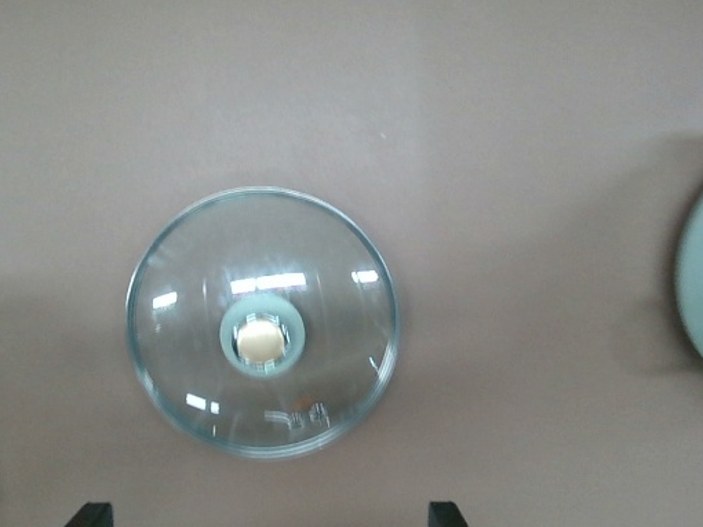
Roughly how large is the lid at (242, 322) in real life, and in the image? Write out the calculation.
True size ≈ 23.8 cm
Edges: (127, 322), (397, 322)
Size in pixels = 397 - 127 = 270 px
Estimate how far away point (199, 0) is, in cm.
42.9
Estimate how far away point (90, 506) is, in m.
0.150
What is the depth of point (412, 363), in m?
0.483
